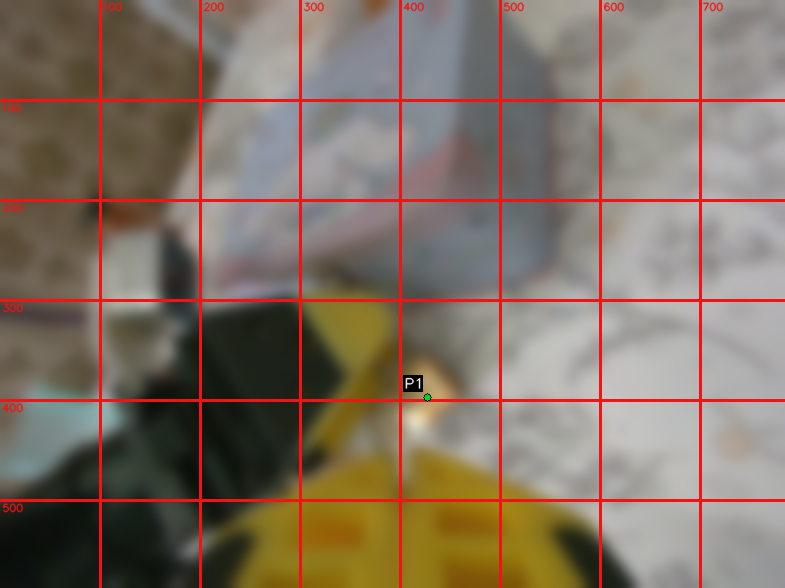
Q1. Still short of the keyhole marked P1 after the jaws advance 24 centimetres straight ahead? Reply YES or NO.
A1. NO

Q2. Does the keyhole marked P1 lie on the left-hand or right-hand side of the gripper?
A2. Right

